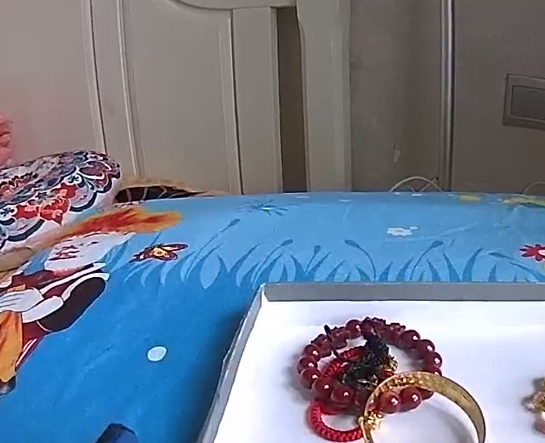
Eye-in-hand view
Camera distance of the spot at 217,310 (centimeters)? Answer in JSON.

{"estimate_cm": 35.1}

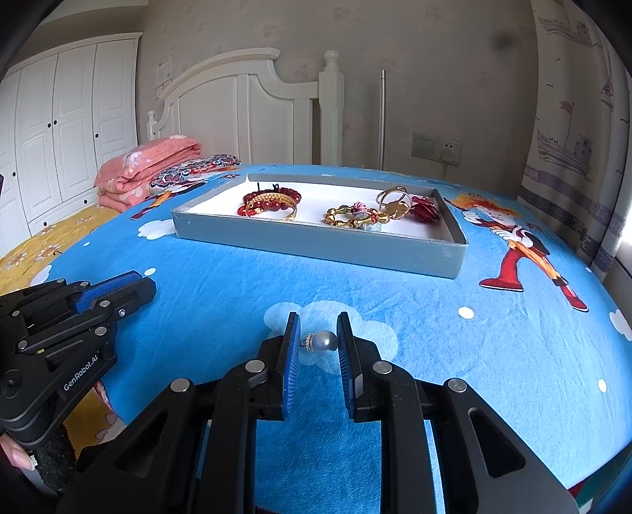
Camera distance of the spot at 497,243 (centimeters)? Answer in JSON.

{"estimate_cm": 24.0}

